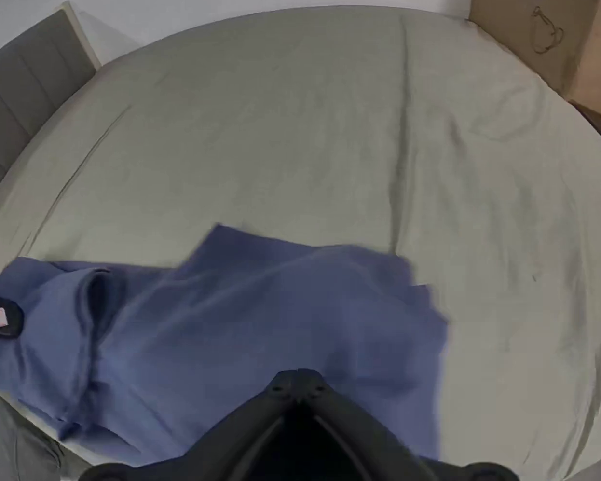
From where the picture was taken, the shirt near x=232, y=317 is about 7.4 inches away.
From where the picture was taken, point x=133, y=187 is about 11.5 inches away.
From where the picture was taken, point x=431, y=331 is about 6.6 inches away.
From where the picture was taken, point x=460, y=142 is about 10.6 inches away.
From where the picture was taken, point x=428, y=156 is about 10.2 inches away.
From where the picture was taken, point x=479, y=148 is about 10.4 inches away.
